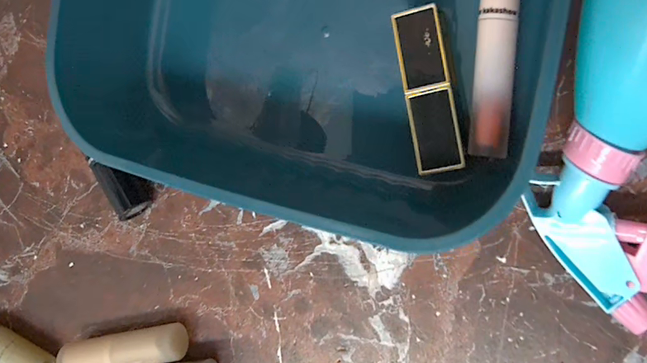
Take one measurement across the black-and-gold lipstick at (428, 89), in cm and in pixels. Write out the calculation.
True size ≈ 7.5 cm
Opposite edges: (414, 9), (443, 173)
Size in the image = √((443 - 414)² + (173 - 9)²) = 167 px
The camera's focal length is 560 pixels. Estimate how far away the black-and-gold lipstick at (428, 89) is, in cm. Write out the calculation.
Distance from the camera = focal length × true size / size in the image = 560 × 7.5 / 167 = 25.1 cm
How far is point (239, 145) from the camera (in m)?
0.316
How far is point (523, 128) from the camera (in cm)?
25.8
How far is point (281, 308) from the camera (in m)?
0.317
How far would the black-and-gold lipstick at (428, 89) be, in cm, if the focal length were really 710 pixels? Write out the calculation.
Distance from the camera = focal length × true size / size in the image = 710 × 7.5 / 167 = 31.9 cm
